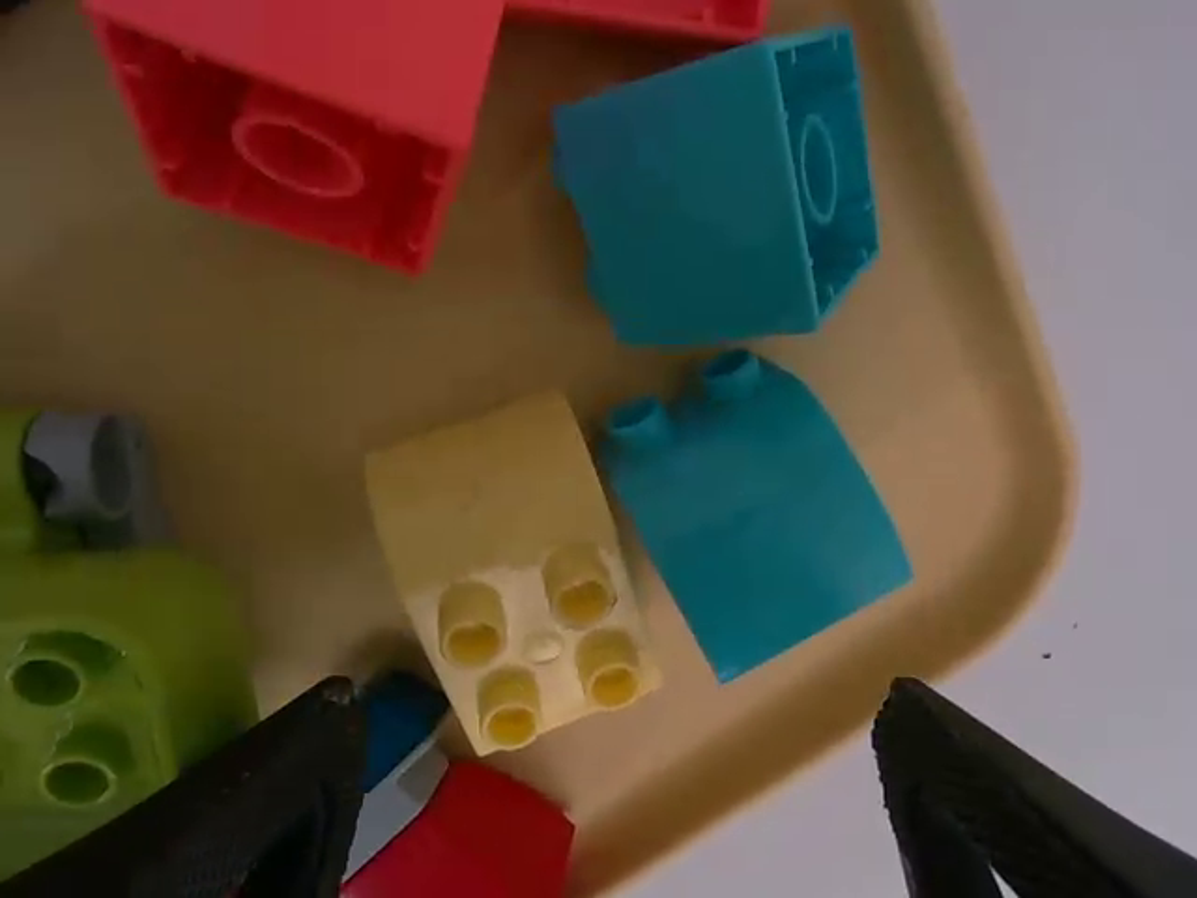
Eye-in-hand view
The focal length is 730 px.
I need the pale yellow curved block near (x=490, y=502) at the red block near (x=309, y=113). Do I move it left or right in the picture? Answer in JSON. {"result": "left"}
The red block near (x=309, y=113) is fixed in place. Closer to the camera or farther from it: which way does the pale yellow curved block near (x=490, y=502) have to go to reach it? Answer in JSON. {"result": "closer"}
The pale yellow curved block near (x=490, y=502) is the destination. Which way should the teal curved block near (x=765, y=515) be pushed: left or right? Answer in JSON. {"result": "left"}
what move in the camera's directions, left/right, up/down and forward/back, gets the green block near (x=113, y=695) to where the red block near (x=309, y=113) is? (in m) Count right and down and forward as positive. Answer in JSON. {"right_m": 0.030, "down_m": -0.062, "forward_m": -0.015}
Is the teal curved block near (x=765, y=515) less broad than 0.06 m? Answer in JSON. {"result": true}
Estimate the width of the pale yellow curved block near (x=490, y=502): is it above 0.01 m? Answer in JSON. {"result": true}
